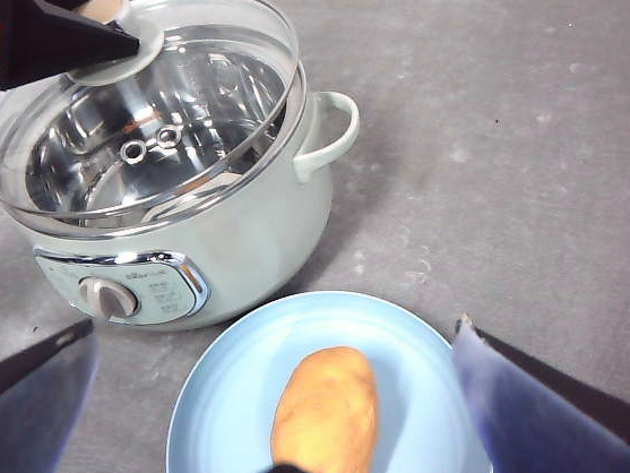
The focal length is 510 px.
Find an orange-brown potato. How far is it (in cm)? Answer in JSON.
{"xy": [325, 419], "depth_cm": 28.5}
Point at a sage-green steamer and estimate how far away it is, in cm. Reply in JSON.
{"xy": [247, 220], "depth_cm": 32.8}
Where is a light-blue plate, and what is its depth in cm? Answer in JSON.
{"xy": [235, 419], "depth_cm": 35.4}
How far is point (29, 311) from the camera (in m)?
0.459
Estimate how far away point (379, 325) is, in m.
0.369
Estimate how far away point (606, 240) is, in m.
0.384
